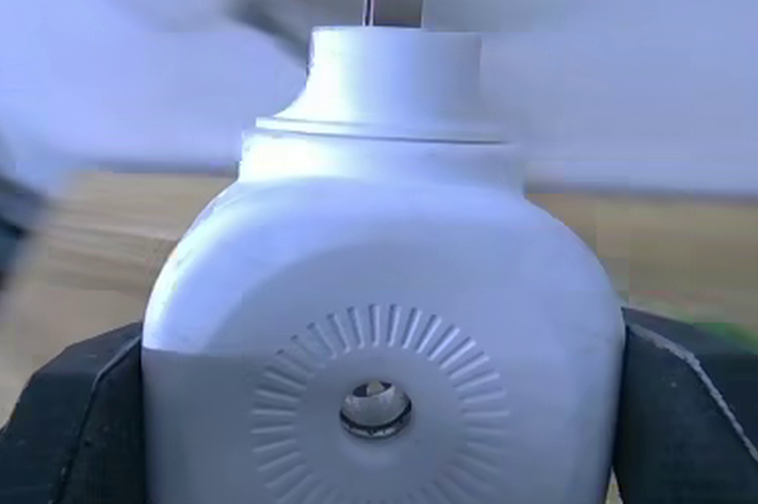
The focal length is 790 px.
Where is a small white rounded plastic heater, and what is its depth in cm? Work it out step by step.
Location: (384, 339)
Opposite edges: (158, 284), (607, 284)
Size in the image = 607 - 158 = 449 px
True size ≈ 5.0 cm
Depth = focal length · true size / size in the image = 790 · 5.0 / 449 = 8.8 cm
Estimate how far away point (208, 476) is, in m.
0.089
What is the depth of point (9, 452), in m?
0.068
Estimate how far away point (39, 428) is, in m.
0.071
